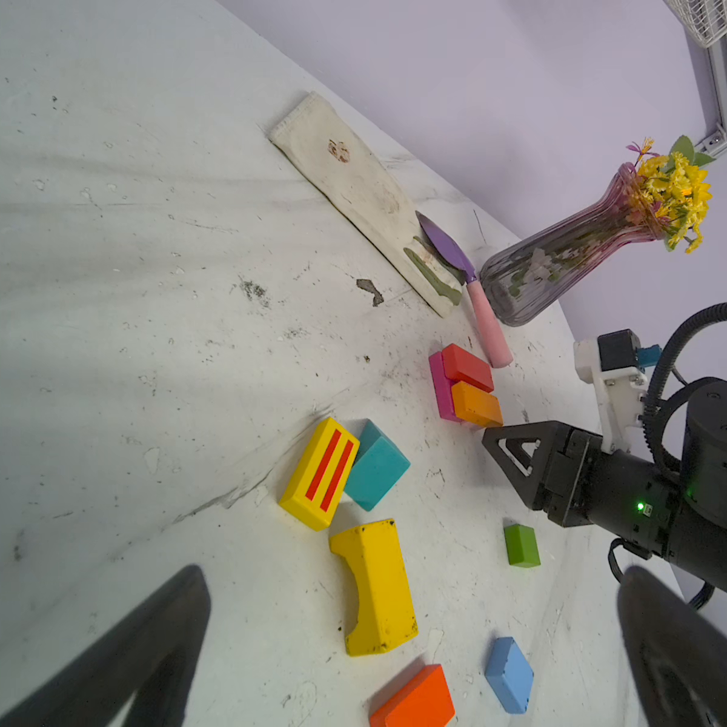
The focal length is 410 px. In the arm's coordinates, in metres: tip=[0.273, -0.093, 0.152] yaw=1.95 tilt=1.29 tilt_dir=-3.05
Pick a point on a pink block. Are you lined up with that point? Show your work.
Pink block: at (441, 382)
Where the gripper would land, going straight down: (177, 660)
Error right in the image ≈ 0.162 m
Error up in the image ≈ 0.211 m
Image right, in the arm's axes = (cos(yaw), sin(yaw)) = (cos(1.95), sin(1.95)) = (-0.370, 0.929)
Image up, in the arm's axes = (-sin(yaw), cos(yaw)) = (-0.929, -0.370)
Move = error right * image right + error up * image up = 0.162 * (-0.370, 0.929) + 0.211 * (-0.929, -0.370) = (-0.256, 0.072) m
New position = tip + move = (0.273, -0.093) + (-0.256, 0.072) = (0.017, -0.021) m
Length of the move = sqrt((-0.256)^2 + 0.072^2) = 0.266 m
Lined up (within 0.02 m)? 0.266 >= 0.02, so no
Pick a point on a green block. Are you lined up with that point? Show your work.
Green block: at (518, 534)
Where the gripper would land, going straight down: (177, 660)
Error right in the image ≈ 0.255 m
Error up in the image ≈ 0.102 m
Image right, in the arm's axes = (cos(yaw), sin(yaw)) = (cos(1.95), sin(1.95)) = (-0.370, 0.929)
Image up, in the arm's axes = (-sin(yaw), cos(yaw)) = (-0.929, -0.370)
Move = error right * image right + error up * image up = 0.255 * (-0.370, 0.929) + 0.102 * (-0.929, -0.370) = (-0.189, 0.199) m
New position = tip + move = (0.273, -0.093) + (-0.189, 0.199) = (0.084, 0.106) m
Length of the move = sqrt((-0.189)^2 + 0.199^2) = 0.274 m
Lined up (within 0.02 m)? 0.274 >= 0.02, so no
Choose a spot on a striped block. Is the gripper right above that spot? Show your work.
Striped block: at (312, 495)
Where the gripper would land, going straight down: (177, 660)
Error right in the image ≈ 0.042 m
Error up in the image ≈ 0.073 m
Image right, in the arm's axes = (cos(yaw), sin(yaw)) = (cos(1.95), sin(1.95)) = (-0.370, 0.929)
Image up, in the arm's axes = (-sin(yaw), cos(yaw)) = (-0.929, -0.370)
Move = error right * image right + error up * image up = 0.042 * (-0.370, 0.929) + 0.073 * (-0.929, -0.370) = (-0.083, 0.012) m
New position = tip + move = (0.273, -0.093) + (-0.083, 0.012) = (0.190, -0.081) m
Length of the move = sqrt((-0.083)^2 + 0.012^2) = 0.084 m
Lined up (within 0.02 m)? 0.084 >= 0.02, so no
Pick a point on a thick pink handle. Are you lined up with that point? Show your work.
Thick pink handle: at (494, 341)
Where the gripper would land, going straight down: (177, 660)
Error right in the image ≈ 0.247 m
Error up in the image ≈ 0.305 m
Image right, in the arm's axes = (cos(yaw), sin(yaw)) = (cos(1.95), sin(1.95)) = (-0.370, 0.929)
Image up, in the arm's axes = (-sin(yaw), cos(yaw)) = (-0.929, -0.370)
Move = error right * image right + error up * image up = 0.247 * (-0.370, 0.929) + 0.305 * (-0.929, -0.370) = (-0.375, 0.117) m
New position = tip + move = (0.273, -0.093) + (-0.375, 0.117) = (-0.102, 0.024) m
Length of the move = sqrt((-0.375)^2 + 0.117^2) = 0.393 m
Lined up (within 0.02 m)? 0.393 >= 0.02, so no
